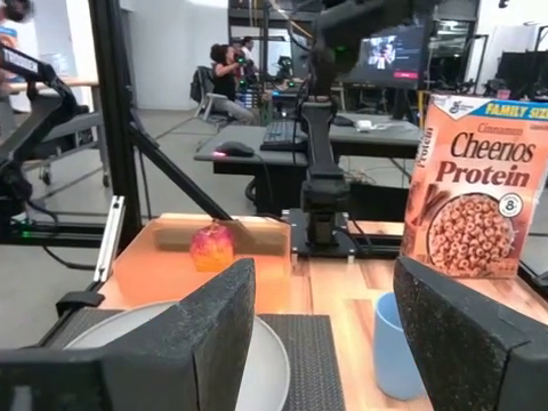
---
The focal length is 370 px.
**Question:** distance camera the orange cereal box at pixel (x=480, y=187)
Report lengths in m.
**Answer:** Approximately 0.598 m.

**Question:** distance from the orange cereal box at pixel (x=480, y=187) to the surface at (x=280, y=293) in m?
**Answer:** Approximately 0.376 m.

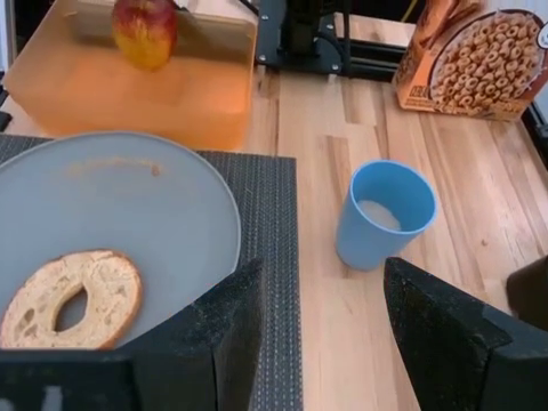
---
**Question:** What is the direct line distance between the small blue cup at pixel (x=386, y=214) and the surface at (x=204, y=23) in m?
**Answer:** Approximately 0.355 m.

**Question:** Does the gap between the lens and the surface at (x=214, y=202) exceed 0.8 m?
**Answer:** No.

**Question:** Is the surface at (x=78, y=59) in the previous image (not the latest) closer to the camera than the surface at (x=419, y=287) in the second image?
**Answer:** No.

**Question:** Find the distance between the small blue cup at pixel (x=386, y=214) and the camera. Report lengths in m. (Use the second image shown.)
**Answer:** Approximately 0.376 m.

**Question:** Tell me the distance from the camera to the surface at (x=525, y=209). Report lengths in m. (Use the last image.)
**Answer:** Approximately 0.460 m.

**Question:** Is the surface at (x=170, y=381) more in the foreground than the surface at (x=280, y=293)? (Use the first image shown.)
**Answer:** Yes.

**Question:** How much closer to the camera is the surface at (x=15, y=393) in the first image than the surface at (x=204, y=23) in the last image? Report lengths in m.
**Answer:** 0.470 m.

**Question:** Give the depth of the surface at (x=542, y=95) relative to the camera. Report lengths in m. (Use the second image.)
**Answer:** Approximately 2.070 m.

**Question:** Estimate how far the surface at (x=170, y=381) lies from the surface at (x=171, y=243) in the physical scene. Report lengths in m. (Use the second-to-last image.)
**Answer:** Approximately 0.679 m.

